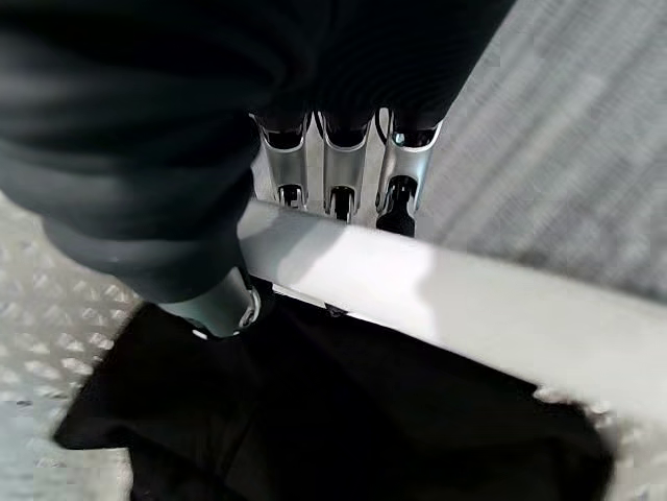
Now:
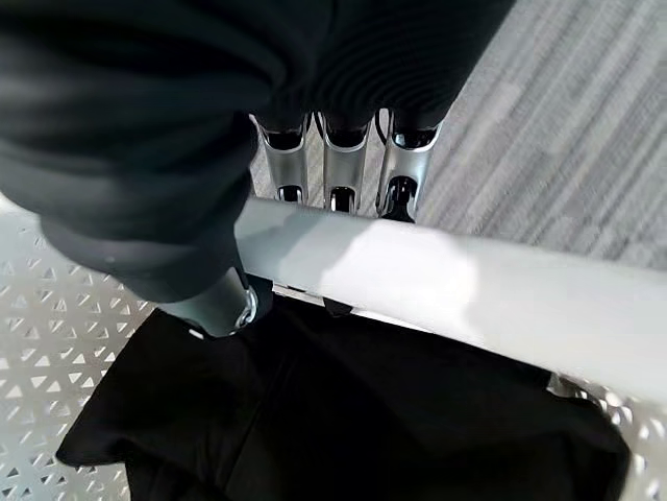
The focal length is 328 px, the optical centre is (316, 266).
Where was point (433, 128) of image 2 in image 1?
on the gripper
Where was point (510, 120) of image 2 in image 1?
[593, 101]
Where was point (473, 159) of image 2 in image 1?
[544, 141]
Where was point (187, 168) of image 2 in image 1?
on the gripper
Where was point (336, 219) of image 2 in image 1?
moved
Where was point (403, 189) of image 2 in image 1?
on the gripper
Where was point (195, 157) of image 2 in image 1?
on the gripper
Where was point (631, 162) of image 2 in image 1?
out of view
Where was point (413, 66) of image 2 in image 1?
on the gripper
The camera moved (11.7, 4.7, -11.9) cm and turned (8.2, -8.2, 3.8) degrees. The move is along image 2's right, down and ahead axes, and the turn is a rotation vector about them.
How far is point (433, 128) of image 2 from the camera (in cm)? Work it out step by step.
Match in image 1: it moves with the camera, so can't triangulate
Depth ≈ 9.9 cm
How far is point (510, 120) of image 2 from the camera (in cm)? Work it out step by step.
Match in image 1: (593, 101)
Lens distortion: small
Corrected for the turn = (593, 101) rotated by (-8.2, 8.2, -3.8) degrees = (649, 118)
Parallax in x = 649 - 510 = 139 px
Pixels from centre = 649 - 316 = 333 px
Depth = (focal length · move right - pixels from centre · move ahead) / parallax = (328 · 11.7 - 333 · (-11.9)) / 139 = (3837.6 - (-3962.7)) / 139 = 7800.3 / 139 = 56.1 cm
